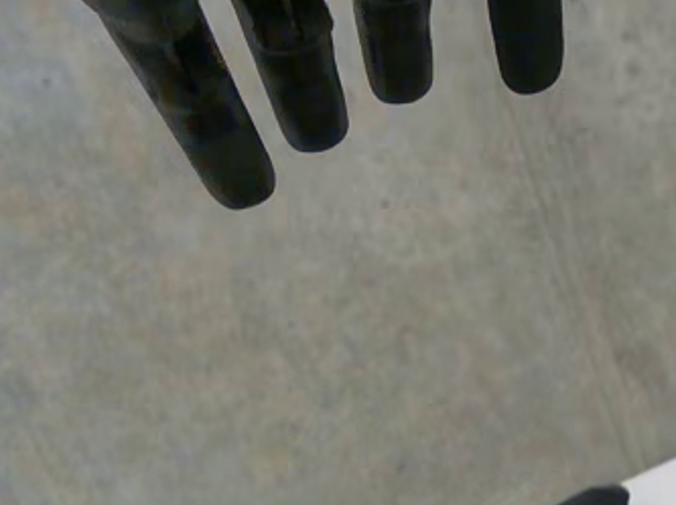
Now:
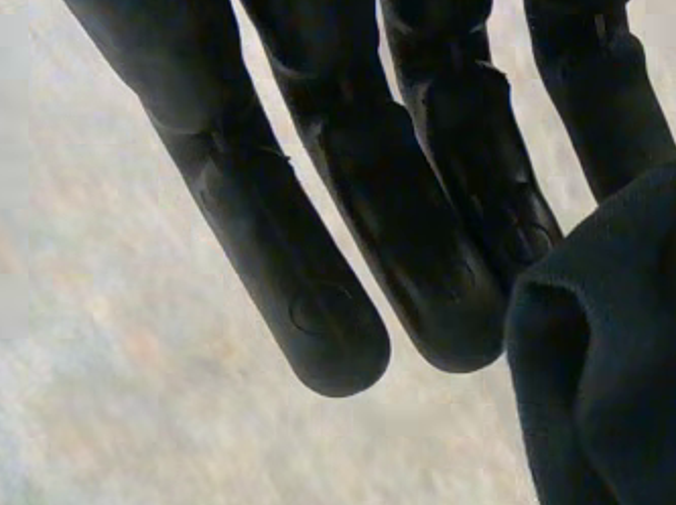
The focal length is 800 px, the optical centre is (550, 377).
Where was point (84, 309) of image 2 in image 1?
[58, 57]
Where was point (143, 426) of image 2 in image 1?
[102, 209]
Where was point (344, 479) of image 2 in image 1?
[313, 321]
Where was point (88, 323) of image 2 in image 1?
[60, 75]
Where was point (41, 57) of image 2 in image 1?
out of view
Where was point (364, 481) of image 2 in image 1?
[334, 328]
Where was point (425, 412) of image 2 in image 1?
[416, 271]
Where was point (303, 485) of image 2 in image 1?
[267, 317]
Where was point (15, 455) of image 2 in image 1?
out of view
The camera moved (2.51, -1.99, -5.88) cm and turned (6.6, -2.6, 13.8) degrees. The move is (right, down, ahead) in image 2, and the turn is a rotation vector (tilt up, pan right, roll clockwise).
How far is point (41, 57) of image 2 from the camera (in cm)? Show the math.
Same point in image 1: out of view, so can't triangulate
Depth by eye ≈ 66.6 cm
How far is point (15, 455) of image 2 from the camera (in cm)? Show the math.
Same point in image 1: out of view, so can't triangulate
Depth by eye ≈ 66.5 cm
